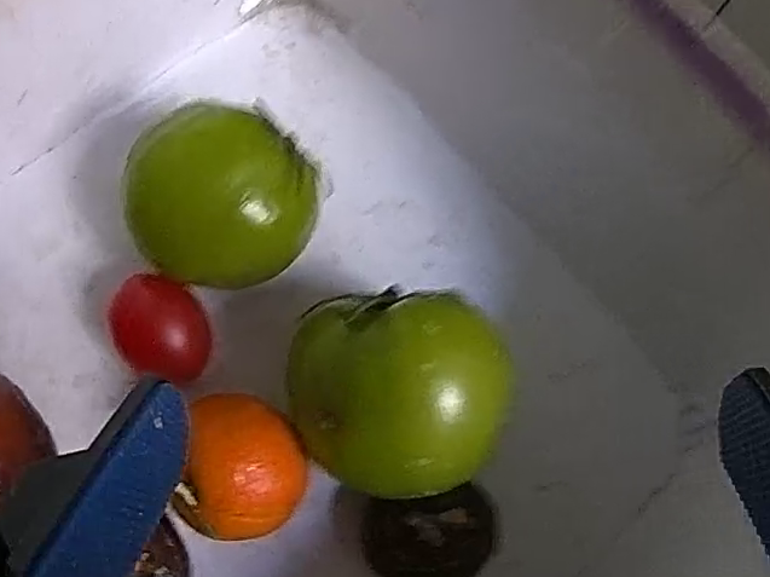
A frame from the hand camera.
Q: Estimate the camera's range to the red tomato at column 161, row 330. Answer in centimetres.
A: 19.9 centimetres
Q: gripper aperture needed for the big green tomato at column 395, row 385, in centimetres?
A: 5.8 centimetres
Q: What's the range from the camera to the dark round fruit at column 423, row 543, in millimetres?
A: 193 millimetres
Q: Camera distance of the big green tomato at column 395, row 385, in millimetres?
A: 173 millimetres
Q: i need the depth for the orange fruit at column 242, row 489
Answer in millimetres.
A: 176 millimetres
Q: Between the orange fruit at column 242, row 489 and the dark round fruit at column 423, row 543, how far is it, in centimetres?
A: 5.4 centimetres
